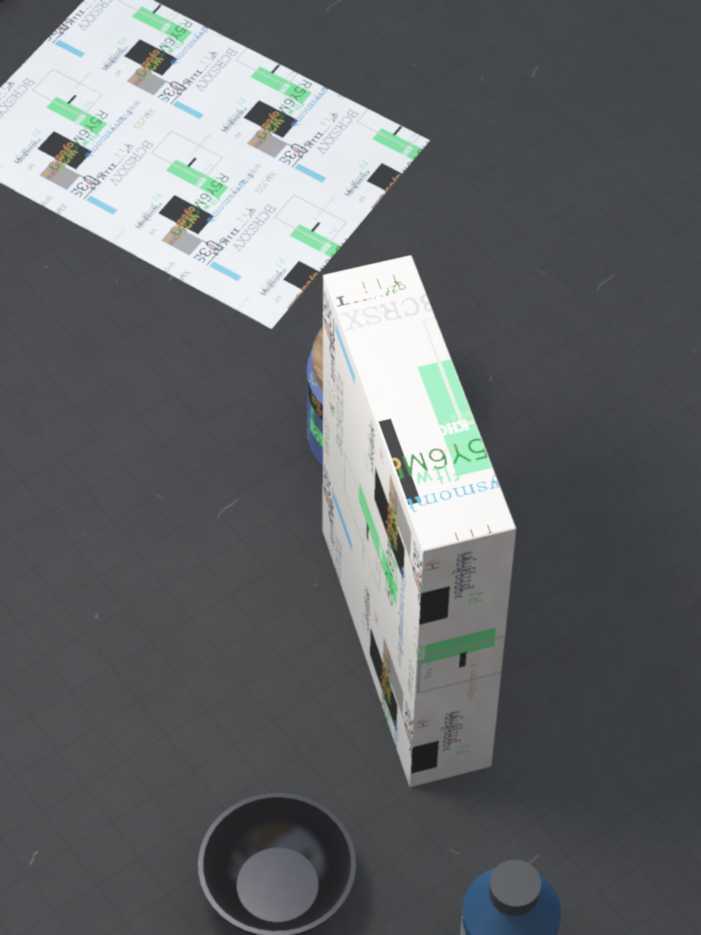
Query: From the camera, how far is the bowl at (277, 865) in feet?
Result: 6.1
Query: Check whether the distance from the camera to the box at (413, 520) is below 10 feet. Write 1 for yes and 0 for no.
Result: 1
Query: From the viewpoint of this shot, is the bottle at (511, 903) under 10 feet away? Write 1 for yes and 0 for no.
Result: 1
